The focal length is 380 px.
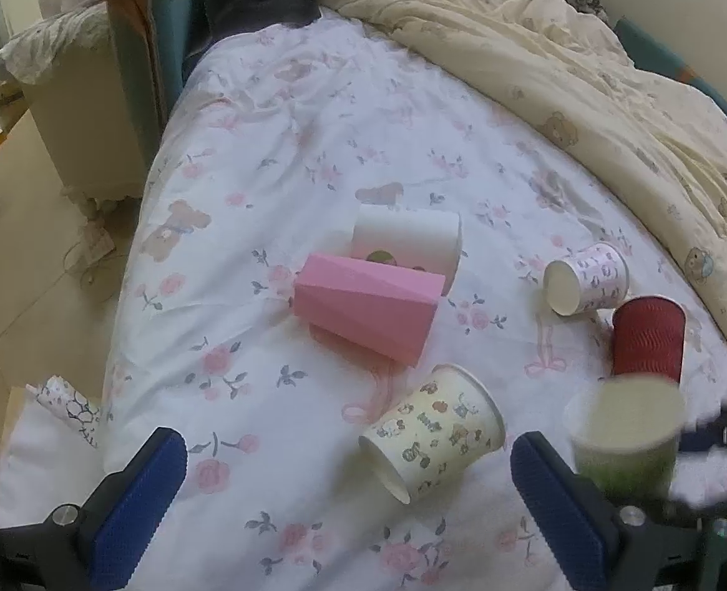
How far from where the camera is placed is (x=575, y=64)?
25.75 inches

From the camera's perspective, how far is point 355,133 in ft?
1.39

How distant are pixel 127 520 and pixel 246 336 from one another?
0.20 metres

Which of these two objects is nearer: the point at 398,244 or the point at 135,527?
the point at 135,527

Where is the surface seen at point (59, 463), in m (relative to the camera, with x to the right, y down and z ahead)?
(-0.486, 0.259, 0.427)

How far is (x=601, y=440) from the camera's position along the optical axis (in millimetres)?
151

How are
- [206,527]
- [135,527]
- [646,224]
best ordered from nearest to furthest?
[135,527], [206,527], [646,224]

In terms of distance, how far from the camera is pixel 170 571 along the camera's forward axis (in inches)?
6.03

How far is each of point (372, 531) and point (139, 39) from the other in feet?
1.80

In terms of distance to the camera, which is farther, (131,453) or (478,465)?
(478,465)

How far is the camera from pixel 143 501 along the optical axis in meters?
0.08

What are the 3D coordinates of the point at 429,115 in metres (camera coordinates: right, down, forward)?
(0.093, -0.253, 0.491)

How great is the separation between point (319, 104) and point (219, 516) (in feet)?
1.48

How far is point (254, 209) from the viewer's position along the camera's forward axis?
12.68 inches

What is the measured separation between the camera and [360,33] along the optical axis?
647 mm

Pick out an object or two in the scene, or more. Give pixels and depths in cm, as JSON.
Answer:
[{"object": "cartoon-print cup", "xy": [433, 441], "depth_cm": 19.9}, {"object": "red ribbed cup", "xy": [648, 341], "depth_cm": 28.3}, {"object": "small patterned cup", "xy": [589, 285], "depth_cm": 30.5}, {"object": "cream duvet", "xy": [595, 79], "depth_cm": 64.3}, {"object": "white cup", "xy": [408, 238], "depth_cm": 28.3}, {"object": "floral sheet", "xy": [283, 360], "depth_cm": 26.2}]

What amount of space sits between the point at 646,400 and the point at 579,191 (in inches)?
15.46

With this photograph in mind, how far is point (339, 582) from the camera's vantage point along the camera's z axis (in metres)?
0.18
